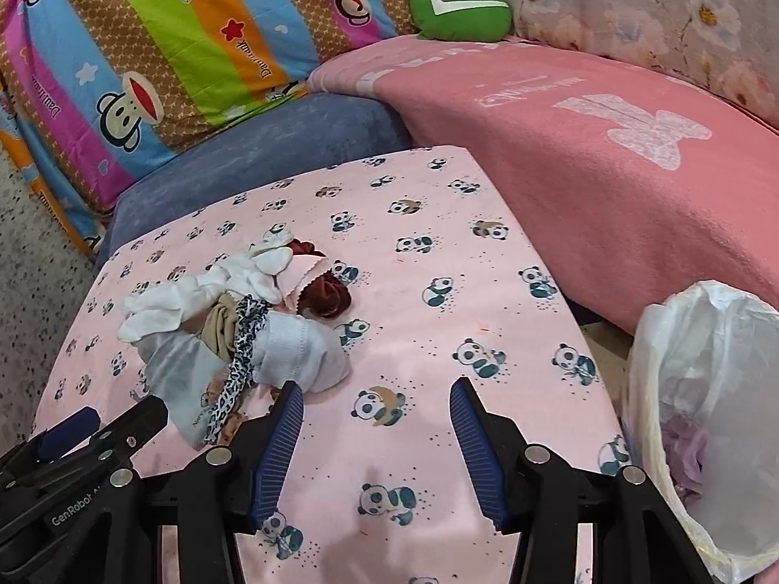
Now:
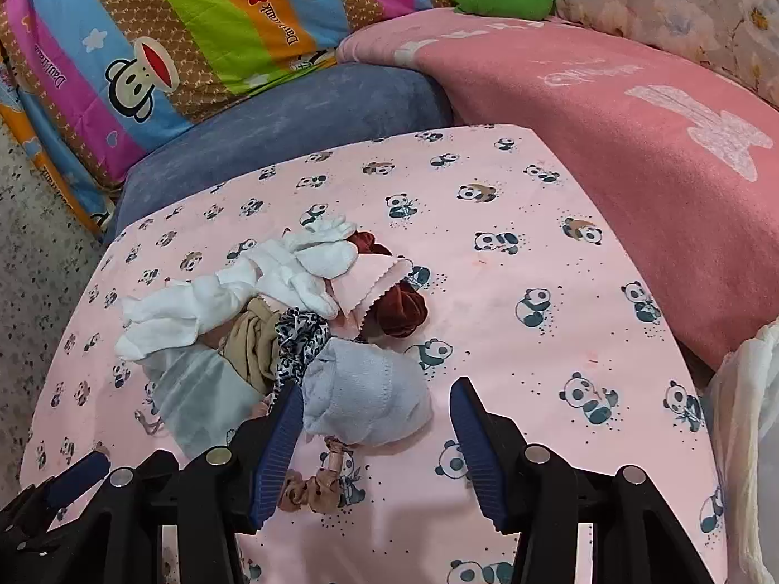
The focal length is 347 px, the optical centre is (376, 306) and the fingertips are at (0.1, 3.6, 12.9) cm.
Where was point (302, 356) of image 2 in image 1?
[253, 330]
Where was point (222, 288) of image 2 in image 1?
[200, 286]
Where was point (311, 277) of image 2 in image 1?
[263, 275]
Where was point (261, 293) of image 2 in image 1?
[229, 290]
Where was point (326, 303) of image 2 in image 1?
[272, 292]
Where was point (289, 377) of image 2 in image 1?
[244, 344]
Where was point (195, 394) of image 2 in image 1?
[178, 367]
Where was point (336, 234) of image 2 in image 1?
[278, 242]
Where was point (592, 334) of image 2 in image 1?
[486, 309]
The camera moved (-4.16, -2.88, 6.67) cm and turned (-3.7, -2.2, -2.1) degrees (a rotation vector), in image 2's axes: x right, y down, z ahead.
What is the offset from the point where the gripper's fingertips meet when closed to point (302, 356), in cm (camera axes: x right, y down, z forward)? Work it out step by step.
In image 1: (253, 330)
Lens distortion: small
Without the rotation = (253, 330) rotated by (3.7, 2.2, 2.1) degrees = (268, 303)
Shift in y = 303 − 356 = -53 px
Pixels from centre = 303 − 306 = -3 px
Depth = (focal length × move down − pixels from centre × move ahead) / shift = (347 × (-2.88) − (-3) × 6.67) / (-53) = (-999.36 − (-20.01)) / (-53) = -979.35 / (-53) = 18.5 cm
Right of the camera = (x − centre x) × depth / focal length = (302 − 376) × 18.5 / 347 = -3.9 cm
Down from the camera = (y − centre y) × depth / focal length = (356 − 306) × 18.5 / 347 = 2.7 cm
Offset = (right, down, depth) − fingertips = (-3.9, 2.7, 18.5) − (0.1, 3.6, 12.9) = (-4.0, -0.9, 5.6) cm
Between the fingers? no
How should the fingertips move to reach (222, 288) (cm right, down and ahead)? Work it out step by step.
In image 1: (200, 286)
Lens distortion: too large to triangulate
Depth ≈ 20.9 cm
Right of the camera ≈ -10.0 cm
Down from the camera ≈ -1.2 cm
Offset = (right, down, depth) − fingertips = (-10.0, -1.2, 20.9) − (0.1, 3.6, 12.9) = (-10.1, -4.8, 8.0) cm
Between the fingers? no
